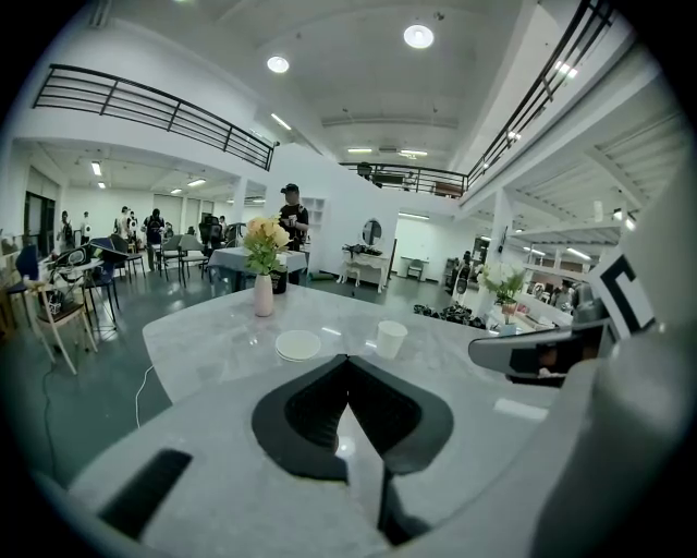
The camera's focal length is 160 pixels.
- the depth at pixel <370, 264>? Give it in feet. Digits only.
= 11.1
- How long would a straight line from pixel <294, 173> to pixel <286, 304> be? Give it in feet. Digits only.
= 15.3
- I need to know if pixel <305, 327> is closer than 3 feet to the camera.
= Yes.
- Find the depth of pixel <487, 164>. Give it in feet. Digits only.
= 9.7
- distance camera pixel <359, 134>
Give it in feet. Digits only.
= 19.9
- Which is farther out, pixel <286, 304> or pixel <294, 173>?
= pixel <294, 173>
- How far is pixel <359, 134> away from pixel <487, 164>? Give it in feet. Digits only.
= 18.2
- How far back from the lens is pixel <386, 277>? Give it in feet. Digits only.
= 11.9
